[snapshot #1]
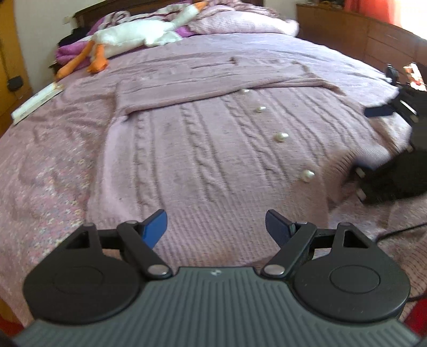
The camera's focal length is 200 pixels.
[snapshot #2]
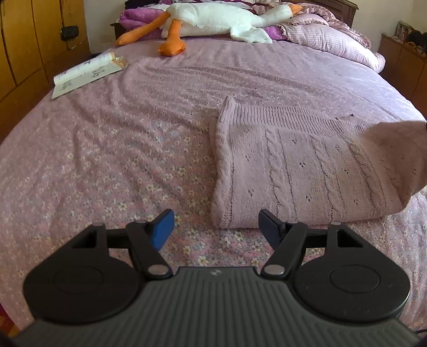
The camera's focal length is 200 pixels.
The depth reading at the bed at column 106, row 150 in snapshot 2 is 28.0 centimeters.
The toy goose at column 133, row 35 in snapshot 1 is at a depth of 90.7 centimeters.
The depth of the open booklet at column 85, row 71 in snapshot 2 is 54.9 centimeters.
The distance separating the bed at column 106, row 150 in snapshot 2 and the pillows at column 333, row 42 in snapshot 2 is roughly 129.5 centimeters.
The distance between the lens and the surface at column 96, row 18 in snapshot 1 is 136.9 centimeters.
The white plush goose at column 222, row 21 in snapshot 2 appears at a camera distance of 81.1 centimeters.
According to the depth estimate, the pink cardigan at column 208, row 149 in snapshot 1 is 22.2 centimeters from the camera.
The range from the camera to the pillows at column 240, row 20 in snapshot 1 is 110.7 centimeters.
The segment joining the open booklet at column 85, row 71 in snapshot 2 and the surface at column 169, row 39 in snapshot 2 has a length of 34.6 centimeters.
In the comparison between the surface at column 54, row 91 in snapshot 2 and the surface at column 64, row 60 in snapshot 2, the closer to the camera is the surface at column 54, row 91 in snapshot 2.
